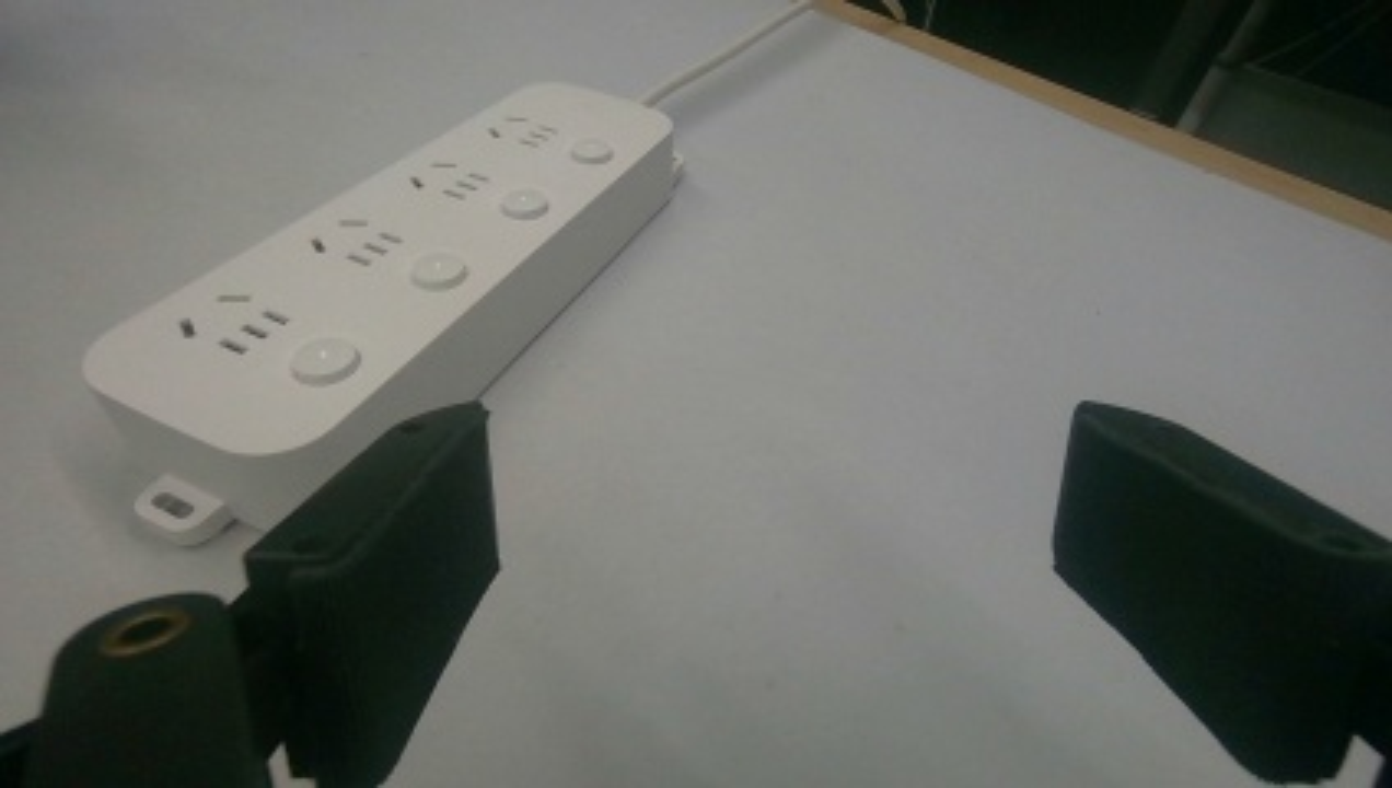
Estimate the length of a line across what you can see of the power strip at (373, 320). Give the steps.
Physical span ≈ 19.6 cm
Edge pixels: (139, 458), (671, 145)
Span in pixels = sqrt((671 - 139)^2 + (458 - 145)^2) = 617 px
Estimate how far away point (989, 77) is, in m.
0.469
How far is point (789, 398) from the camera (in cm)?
22.2
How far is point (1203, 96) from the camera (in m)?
1.401
